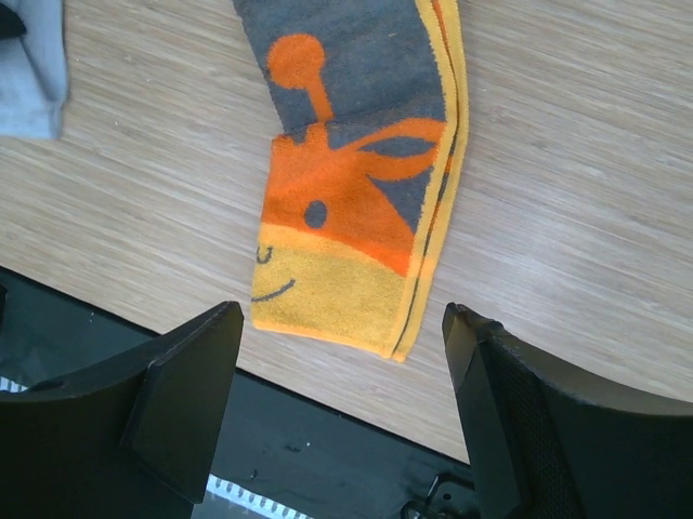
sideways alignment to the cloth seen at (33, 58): 24.0 cm to the left
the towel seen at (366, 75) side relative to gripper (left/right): Right
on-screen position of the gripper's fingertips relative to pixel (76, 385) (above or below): Above
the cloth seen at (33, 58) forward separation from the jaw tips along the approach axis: 24.1 cm
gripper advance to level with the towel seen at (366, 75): 19.5 cm
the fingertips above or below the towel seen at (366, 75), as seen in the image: Below
